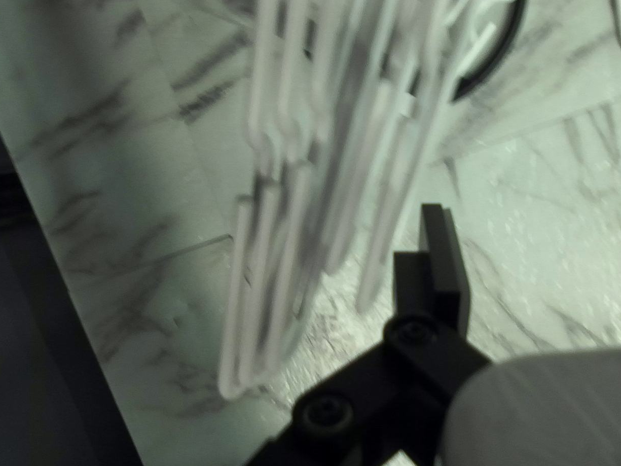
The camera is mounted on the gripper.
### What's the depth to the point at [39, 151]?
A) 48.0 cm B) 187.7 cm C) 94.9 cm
A)

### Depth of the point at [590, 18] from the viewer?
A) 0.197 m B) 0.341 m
B)

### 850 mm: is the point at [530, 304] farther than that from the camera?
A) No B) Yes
A)

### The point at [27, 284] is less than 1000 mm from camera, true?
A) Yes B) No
A)

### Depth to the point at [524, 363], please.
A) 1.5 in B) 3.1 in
B)

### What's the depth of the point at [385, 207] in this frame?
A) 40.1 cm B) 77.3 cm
A)

